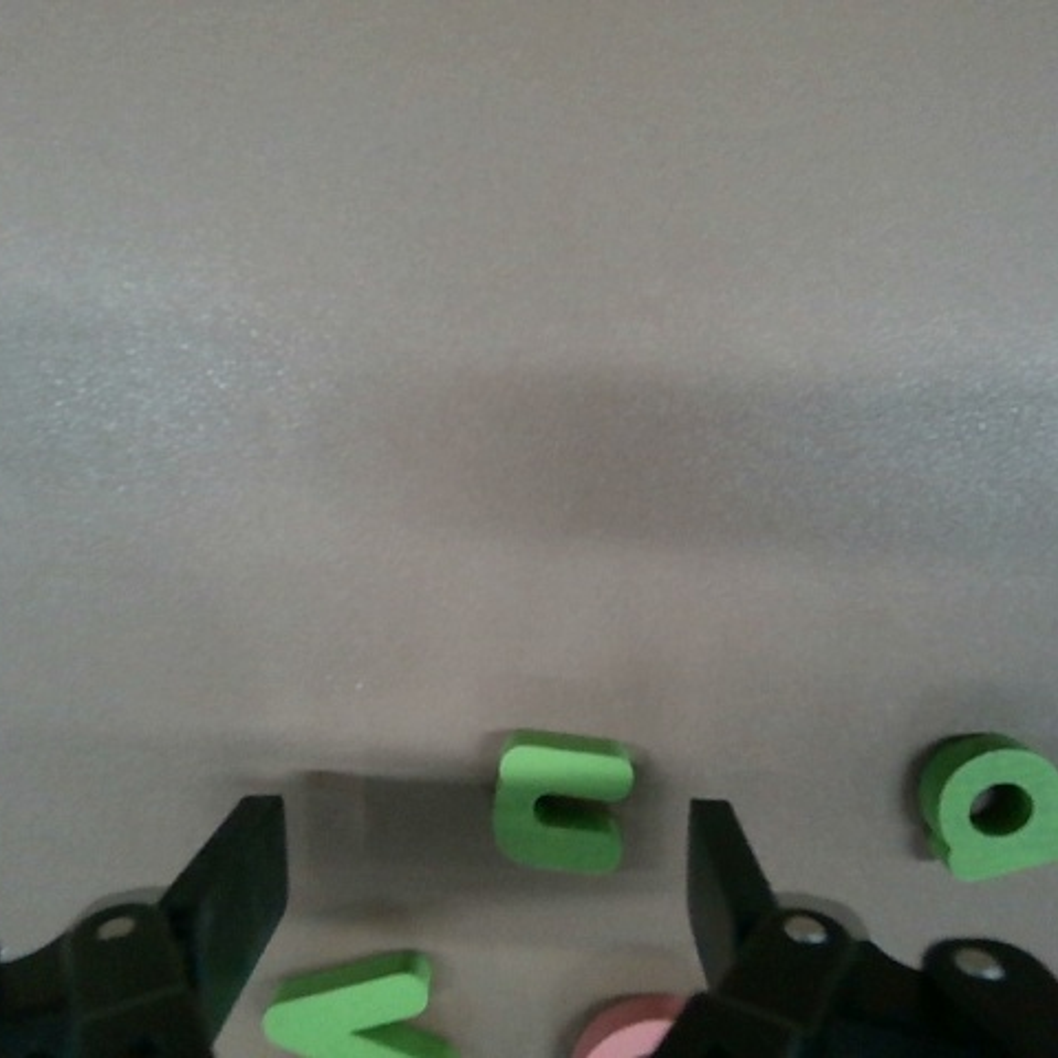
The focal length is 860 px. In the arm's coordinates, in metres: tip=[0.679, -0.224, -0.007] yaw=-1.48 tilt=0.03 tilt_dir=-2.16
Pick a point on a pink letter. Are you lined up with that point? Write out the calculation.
Pink letter: at (624, 1028)
Going straight down, the gripper lands at: (484, 861)
Error right in the image ≈ 0.026 m
Error up in the image ≈ -0.032 m
Image right, in the arm's axes = (cos(yaw), sin(yaw)) = (cos(-1.48), sin(-1.48)) = (0.091, -0.996)
Image up, in the arm's axes = (-sin(yaw), cos(yaw)) = (0.996, 0.091)
Move = error right · image right + error up · image up = 0.026 · (0.091, -0.996) + (-0.032) · (0.996, 0.091) = (-0.030, -0.029) m
Goal = tip + move = (0.679, -0.224) + (-0.030, -0.029) = (0.649, -0.253) m
Distance to move = √((-0.030)² + (-0.029)²) = 0.042 m
Lined up (within 0.02 m)? 0.042 ≥ 0.02, so no
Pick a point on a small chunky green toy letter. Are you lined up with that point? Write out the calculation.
Small chunky green toy letter: at (565, 803)
Going straight down, the gripper lands at: (484, 861)
Error right in the image ≈ 0.016 m
Error up in the image ≈ 0.012 m
Image right, in the arm's axes = (cos(yaw), sin(yaw)) = (cos(-1.48), sin(-1.48)) = (0.091, -0.996)
Image up, in the arm's axes = (-sin(yaw), cos(yaw)) = (0.996, 0.091)
Move = error right · image right + error up · image up = 0.016 · (0.091, -0.996) + 0.012 · (0.996, 0.091) = (0.013, -0.015) m
Goal = tip + move = (0.679, -0.224) + (0.013, -0.015) = (0.692, -0.239) m
Distance to move = √(0.013² + (-0.015)²) = 0.01985 m
Lined up (within 0.02 m)? 0.01985 < 0.02, so yes
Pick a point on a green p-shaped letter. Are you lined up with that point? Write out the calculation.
Green p-shaped letter: at (1008, 812)
Going straight down, the gripper lands at: (484, 861)
Error right in the image ≈ 0.100 m
Error up in the image ≈ 0.008 m
Image right, in the arm's axes = (cos(yaw), sin(yaw)) = (cos(-1.48), sin(-1.48)) = (0.091, -0.996)
Image up, in the arm's axes = (-sin(yaw), cos(yaw)) = (0.996, 0.091)
Move = error right · image right + error up · image up = 0.100 · (0.091, -0.996) + 0.008 · (0.996, 0.091) = (0.017, -0.099) m
Goal = tip + move = (0.679, -0.224) + (0.017, -0.099) = (0.696, -0.323) m
Distance to move = √(0.017² + (-0.099)²) = 0.100 m
Lined up (within 0.02 m)? 0.100 ≥ 0.02, so no
